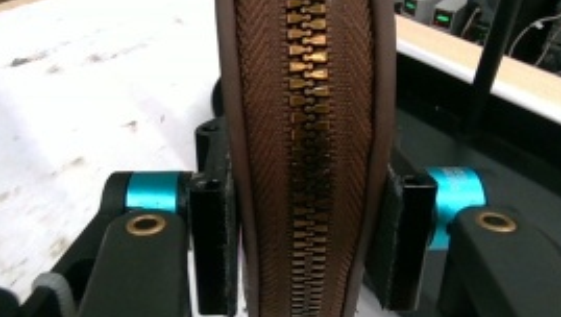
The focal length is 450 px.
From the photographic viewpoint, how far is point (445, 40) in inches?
17.86

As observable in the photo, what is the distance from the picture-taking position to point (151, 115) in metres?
0.345

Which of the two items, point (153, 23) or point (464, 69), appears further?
point (153, 23)

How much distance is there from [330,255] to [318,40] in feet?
0.142

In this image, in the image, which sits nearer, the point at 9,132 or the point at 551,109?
the point at 9,132

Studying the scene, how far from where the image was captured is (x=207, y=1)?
51.0cm

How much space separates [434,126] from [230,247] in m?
0.264

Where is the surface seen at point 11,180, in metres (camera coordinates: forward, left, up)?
(0.294, 0.181, -0.015)

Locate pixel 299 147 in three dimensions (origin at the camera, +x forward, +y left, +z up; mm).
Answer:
(83, -3, 2)

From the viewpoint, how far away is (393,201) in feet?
0.294

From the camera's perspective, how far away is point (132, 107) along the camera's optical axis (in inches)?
13.97

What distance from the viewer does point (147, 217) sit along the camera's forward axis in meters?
0.076

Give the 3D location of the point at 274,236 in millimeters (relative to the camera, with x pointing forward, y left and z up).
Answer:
(90, 1, -16)

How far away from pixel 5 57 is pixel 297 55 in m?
0.442

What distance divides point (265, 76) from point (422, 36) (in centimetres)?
41.6

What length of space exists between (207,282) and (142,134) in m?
0.258

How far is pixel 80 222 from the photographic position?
0.264 meters

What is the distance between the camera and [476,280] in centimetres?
7.0

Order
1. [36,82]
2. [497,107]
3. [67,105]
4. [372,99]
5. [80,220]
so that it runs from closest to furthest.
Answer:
1. [372,99]
2. [80,220]
3. [497,107]
4. [67,105]
5. [36,82]

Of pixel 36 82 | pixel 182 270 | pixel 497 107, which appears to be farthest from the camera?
pixel 36 82

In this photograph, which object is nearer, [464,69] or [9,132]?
[9,132]

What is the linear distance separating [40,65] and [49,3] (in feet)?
0.509

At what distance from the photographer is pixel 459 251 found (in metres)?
0.076
